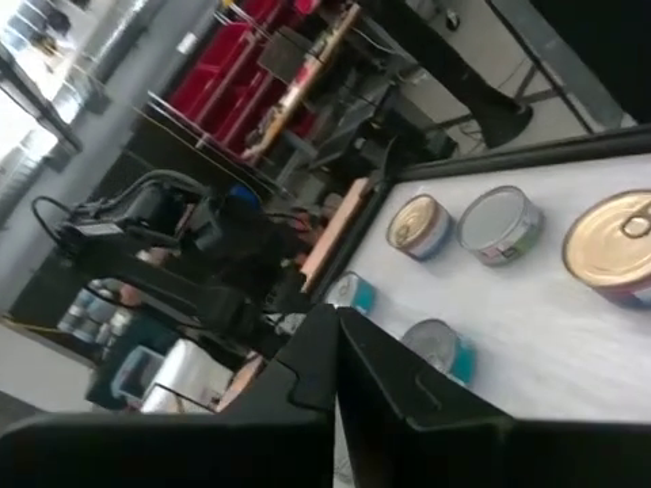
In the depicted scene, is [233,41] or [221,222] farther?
[233,41]

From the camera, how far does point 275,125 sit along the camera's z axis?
3.359 metres

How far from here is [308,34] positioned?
4.397 meters

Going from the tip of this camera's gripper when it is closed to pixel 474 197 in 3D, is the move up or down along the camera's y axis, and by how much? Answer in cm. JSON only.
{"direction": "up", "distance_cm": 8.2}

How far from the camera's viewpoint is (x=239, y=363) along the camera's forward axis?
2.770m

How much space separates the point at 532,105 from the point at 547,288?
2.057 meters

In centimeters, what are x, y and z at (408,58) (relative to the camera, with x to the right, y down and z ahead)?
(77.1, -173.0, 415.2)

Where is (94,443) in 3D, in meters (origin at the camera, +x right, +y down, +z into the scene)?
(-0.018, 0.016, 0.033)

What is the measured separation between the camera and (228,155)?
4.615m

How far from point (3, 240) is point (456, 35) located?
466.1 centimetres

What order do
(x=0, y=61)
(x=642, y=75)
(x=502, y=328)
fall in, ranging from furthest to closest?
(x=0, y=61), (x=642, y=75), (x=502, y=328)

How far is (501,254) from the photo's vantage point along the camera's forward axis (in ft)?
1.557

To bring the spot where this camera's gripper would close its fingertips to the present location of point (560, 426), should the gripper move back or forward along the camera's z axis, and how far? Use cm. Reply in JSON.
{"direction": "back", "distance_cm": 7.3}

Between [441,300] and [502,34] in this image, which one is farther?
[502,34]

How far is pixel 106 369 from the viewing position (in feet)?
8.287

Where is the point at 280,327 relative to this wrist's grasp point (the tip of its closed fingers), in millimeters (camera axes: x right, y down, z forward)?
(-85, 128, 660)

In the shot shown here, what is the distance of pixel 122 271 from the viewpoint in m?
0.674

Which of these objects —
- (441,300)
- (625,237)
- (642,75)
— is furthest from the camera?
(642,75)

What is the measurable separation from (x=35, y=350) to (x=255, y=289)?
4877 mm

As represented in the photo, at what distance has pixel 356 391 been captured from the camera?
0.083 m

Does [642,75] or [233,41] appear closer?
[642,75]

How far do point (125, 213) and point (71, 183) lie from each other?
15.202 ft

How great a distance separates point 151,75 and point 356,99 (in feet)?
7.093

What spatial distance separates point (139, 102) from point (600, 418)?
493.1 cm

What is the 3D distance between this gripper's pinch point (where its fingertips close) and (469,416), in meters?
0.054

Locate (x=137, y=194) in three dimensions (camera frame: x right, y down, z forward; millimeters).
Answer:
(-232, -61, 525)

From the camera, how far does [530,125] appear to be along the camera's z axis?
210.8cm
